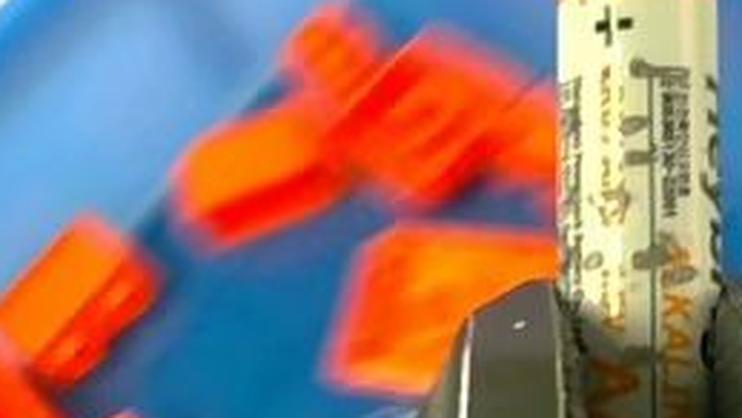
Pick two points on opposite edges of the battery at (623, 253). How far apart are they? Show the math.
Real size ~ 1.3 cm
Edges: (560, 253), (720, 253)
Apparent size = 720 - 560 = 160 px
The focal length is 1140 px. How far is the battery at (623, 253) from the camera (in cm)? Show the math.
Depth = focal length * real size / apparent size = 1140 * 1.3 / 160 = 9.3 cm
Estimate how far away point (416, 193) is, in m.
0.225
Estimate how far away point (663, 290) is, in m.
0.090
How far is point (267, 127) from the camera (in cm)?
23.8
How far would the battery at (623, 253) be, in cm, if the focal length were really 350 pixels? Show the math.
Depth = focal length * real size / apparent size = 350 * 1.3 / 160 = 2.8 cm
